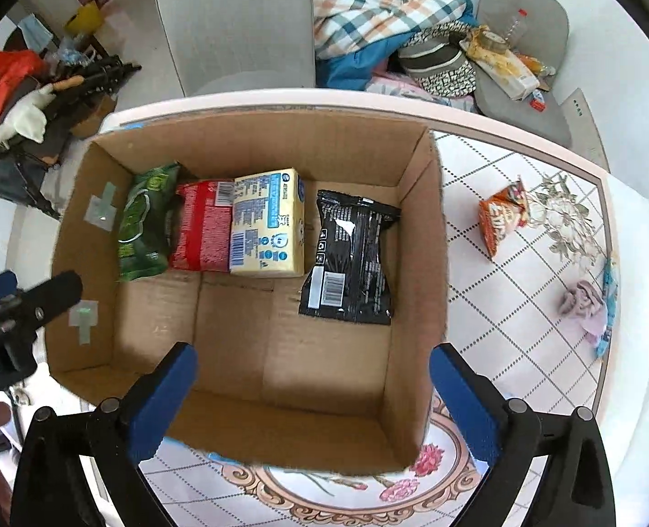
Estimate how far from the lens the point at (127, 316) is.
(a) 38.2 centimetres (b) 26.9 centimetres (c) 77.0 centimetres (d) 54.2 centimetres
b
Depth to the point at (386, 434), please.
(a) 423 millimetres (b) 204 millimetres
b
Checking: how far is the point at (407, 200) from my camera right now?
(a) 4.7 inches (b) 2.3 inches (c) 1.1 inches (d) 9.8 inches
d
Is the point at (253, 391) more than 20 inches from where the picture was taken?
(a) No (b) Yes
a
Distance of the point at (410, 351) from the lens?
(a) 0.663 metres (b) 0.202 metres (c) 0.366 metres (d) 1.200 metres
b
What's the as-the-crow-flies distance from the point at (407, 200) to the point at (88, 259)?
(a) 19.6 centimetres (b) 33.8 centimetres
b
